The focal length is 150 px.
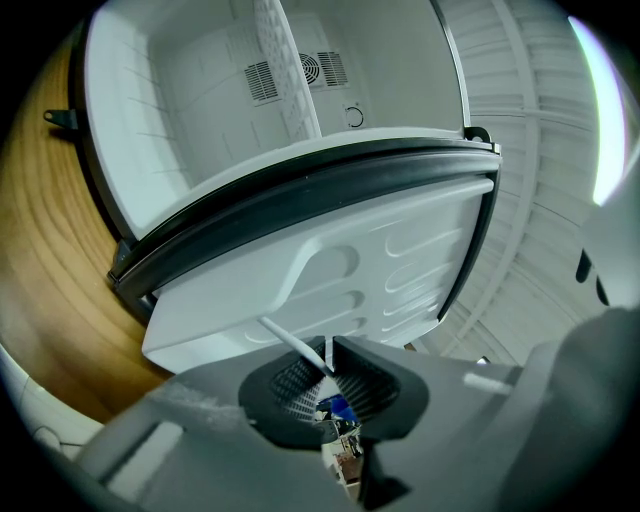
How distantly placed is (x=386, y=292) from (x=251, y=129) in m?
0.371

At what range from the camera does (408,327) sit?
281 mm

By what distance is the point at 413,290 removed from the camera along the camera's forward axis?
202 mm

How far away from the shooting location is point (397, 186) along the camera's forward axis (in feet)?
0.305

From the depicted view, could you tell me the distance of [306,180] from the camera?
0.082 meters

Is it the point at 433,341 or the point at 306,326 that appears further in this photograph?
the point at 433,341

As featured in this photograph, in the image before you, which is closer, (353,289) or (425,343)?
(353,289)

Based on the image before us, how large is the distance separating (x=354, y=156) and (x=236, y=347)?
0.704 feet

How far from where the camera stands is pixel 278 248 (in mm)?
90

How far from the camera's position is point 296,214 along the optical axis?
0.089 meters

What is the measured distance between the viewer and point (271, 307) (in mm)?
64

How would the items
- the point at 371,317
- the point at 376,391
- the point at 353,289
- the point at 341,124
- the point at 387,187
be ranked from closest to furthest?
the point at 376,391
the point at 387,187
the point at 353,289
the point at 371,317
the point at 341,124

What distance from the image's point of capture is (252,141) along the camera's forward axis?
0.768 ft

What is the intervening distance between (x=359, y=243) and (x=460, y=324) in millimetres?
3017

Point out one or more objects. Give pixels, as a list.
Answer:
- thin white cord (291, 344)

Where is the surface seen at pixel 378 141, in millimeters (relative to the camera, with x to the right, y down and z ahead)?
(35, -79, 82)

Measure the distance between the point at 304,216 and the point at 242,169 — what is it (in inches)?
2.87

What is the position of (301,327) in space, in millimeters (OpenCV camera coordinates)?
(-28, 81, 171)
